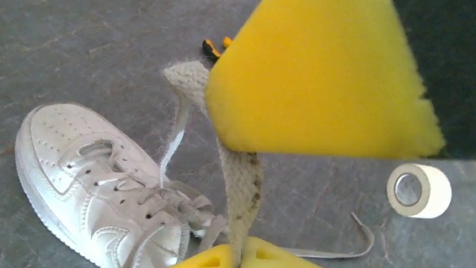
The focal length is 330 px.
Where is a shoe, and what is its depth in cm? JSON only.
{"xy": [90, 184], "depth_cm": 22.6}
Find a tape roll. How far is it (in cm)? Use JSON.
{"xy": [418, 188], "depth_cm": 40.8}
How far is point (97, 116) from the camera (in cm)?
29.1
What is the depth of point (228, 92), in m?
0.06
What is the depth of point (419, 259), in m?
0.40
